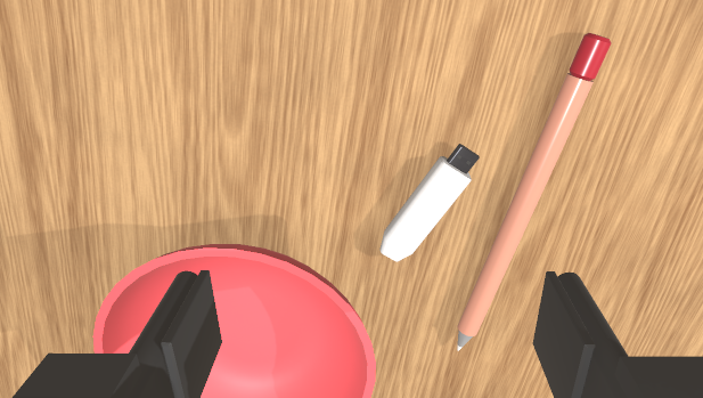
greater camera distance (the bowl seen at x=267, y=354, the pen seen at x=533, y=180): The bowl
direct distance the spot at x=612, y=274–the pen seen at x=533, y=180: 6 cm
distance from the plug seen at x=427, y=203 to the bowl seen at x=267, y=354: 9 cm
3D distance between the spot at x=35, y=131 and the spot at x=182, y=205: 5 cm
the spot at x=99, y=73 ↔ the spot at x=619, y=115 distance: 16 cm
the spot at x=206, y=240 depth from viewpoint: 19 cm
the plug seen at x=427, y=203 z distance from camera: 17 cm
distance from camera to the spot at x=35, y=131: 17 cm
